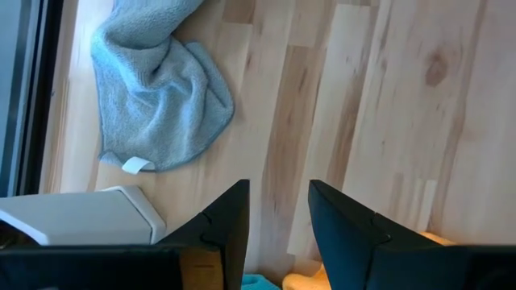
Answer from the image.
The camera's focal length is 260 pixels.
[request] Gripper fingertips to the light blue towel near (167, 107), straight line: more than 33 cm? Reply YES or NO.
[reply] NO.
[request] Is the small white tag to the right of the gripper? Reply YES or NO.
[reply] NO.
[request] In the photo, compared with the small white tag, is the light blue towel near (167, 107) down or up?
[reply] Up.
